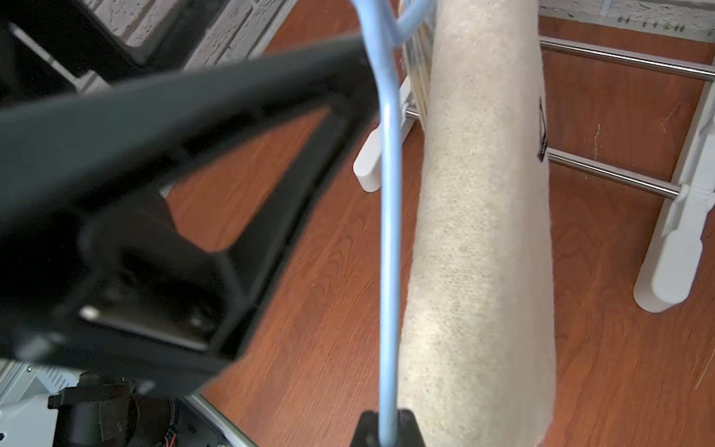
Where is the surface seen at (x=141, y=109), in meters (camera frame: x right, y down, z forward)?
(-0.035, -0.017, 0.060)

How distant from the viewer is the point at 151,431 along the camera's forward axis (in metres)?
0.447

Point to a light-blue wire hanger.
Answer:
[390,254]

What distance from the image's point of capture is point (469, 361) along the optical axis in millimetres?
142

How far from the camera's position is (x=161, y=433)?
462 millimetres

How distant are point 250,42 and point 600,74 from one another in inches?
26.10

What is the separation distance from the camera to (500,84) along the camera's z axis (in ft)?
0.562

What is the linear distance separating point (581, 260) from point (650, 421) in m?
0.163

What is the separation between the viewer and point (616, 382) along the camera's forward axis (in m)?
0.329

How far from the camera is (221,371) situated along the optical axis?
9.2cm

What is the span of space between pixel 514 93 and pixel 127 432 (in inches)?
20.34

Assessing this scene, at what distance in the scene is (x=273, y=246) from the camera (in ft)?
0.298

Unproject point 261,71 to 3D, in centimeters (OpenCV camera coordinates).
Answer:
(-1.8, -2.8, 7.1)

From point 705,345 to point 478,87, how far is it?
372mm

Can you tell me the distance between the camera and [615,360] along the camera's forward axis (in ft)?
1.102

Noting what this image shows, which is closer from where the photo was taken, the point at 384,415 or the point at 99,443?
the point at 384,415

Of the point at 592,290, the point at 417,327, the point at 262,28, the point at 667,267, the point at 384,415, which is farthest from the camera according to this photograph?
the point at 262,28

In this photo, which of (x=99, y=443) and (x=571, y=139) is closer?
(x=99, y=443)
